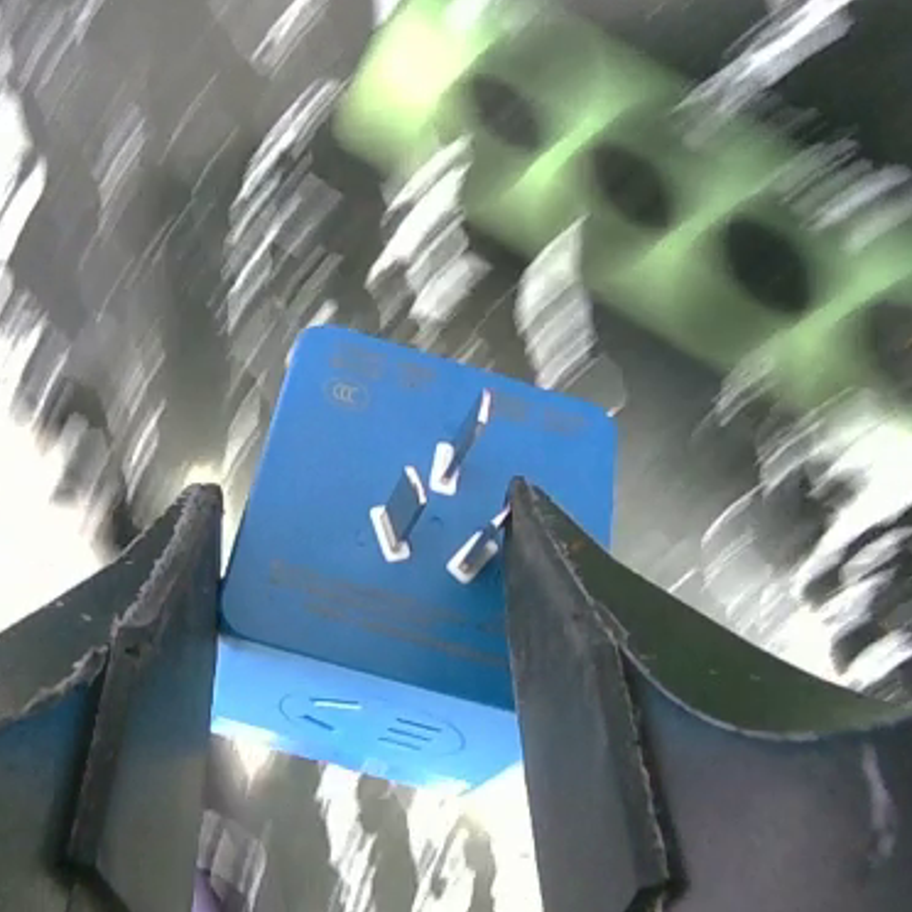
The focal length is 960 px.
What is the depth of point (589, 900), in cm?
8.7
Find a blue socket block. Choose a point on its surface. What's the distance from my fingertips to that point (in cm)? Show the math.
Where the fingertips would meet: pixel (365, 503), depth ~ 14.9 cm
Blue socket block: pixel (364, 660), depth ~ 13.6 cm
Ahead = object depth - fingertip depth = 13.6 - 14.9 = -1.3 cm
Right of the fingertips ~ 0.0 cm
Down from the fingertips ~ 2.1 cm
Straight-line distance = sqrt(ahead**2 + right**2 + down**2) = sqrt((-1.3)**2 + 0.0**2 + 2.1**2) = 2.5 cm
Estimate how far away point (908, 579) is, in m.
0.294
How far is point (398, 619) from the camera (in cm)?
14.1
